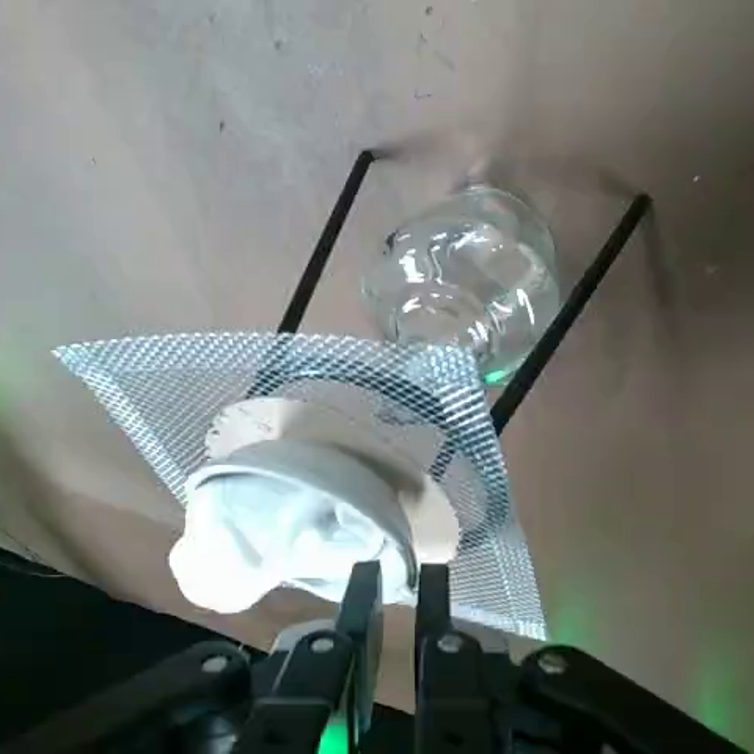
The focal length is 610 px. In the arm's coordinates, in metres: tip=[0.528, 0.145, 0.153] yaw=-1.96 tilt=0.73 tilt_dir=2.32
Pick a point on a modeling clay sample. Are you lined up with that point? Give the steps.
Modeling clay sample: at (308, 519)
Going straight down, the gripper lands at: (432, 523)
Gap right in the image: about -0.024 m
Gap up in the image: about 0.021 m
Image right, in the arm's axes = (cos(yaw), sin(yaw)) = (cos(-1.96), sin(-1.96)) = (-0.379, -0.925)
Image up, in the arm's axes = (-sin(yaw), cos(yaw)) = (0.925, -0.379)
Move = gap right * image right + gap up * image up = -0.024 * (-0.379, -0.925) + 0.021 * (0.925, -0.379) = (0.029, 0.014) m
Goal = tip + move = (0.528, 0.145) + (0.029, 0.014) = (0.557, 0.159) m
Distance to move = sqrt(0.029^2 + 0.014^2) = 0.032 m
Lined up (within 0.02 m)? 0.032 >= 0.02, so no
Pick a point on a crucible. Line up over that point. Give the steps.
Crucible: at (253, 527)
Going straight down, the gripper lands at: (432, 523)
Gap right in the image: about -0.037 m
Gap up in the image: about 0.018 m
Image right, in the arm's axes = (cos(yaw), sin(yaw)) = (cos(-1.96), sin(-1.96)) = (-0.379, -0.925)
Image up, in the arm's axes = (-sin(yaw), cos(yaw)) = (0.925, -0.379)
Move = gap right * image right + gap up * image up = -0.037 * (-0.379, -0.925) + 0.018 * (0.925, -0.379) = (0.031, 0.027) m
Goal = tip + move = (0.528, 0.145) + (0.031, 0.027) = (0.559, 0.172) m
Distance to move = sqrt(0.031^2 + 0.027^2) = 0.041 m
Lined up to begin with (within 0.02 m)? 0.041 >= 0.02, so no
